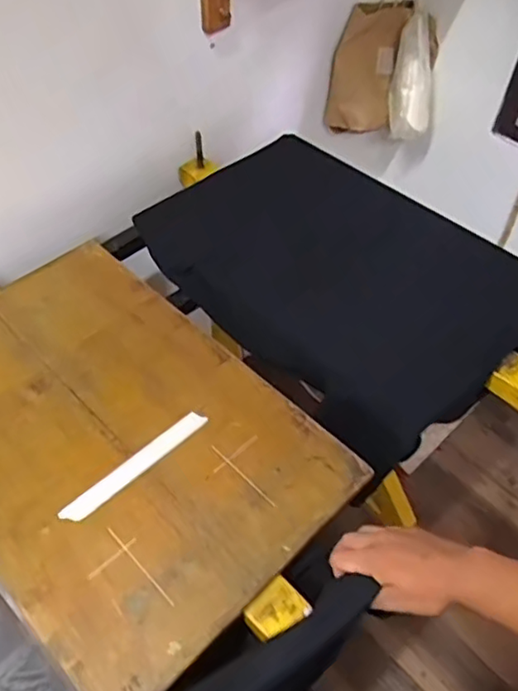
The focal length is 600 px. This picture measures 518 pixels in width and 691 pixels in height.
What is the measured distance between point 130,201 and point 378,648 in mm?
1140

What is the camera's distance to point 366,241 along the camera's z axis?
96.8 cm

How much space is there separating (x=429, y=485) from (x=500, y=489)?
19.4cm

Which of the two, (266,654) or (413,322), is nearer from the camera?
(266,654)

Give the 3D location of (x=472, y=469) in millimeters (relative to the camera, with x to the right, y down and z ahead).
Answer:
(606, 352, 1697)

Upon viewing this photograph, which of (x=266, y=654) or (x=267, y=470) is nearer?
(x=266, y=654)

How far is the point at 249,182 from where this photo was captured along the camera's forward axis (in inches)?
40.11

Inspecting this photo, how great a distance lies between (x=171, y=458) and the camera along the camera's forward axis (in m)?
0.764

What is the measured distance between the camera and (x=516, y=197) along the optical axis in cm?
137.6

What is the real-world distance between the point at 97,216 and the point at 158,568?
70.0 centimetres

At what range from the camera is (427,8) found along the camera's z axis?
50.61 inches

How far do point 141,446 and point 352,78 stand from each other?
0.970 meters

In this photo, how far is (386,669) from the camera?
138.1 cm

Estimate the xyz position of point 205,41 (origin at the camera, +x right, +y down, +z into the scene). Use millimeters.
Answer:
(-92, -526, 1049)

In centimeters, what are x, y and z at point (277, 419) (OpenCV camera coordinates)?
(2.5, 9.7, 79.5)

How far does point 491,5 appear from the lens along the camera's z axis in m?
1.205

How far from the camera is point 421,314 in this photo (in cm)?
94.9

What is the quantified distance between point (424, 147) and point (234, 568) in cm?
118.4

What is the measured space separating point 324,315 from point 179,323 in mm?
228

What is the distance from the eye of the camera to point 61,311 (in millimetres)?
917

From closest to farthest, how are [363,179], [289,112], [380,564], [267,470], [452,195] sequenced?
[380,564]
[267,470]
[363,179]
[289,112]
[452,195]

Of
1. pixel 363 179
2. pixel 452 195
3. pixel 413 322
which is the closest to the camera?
pixel 413 322
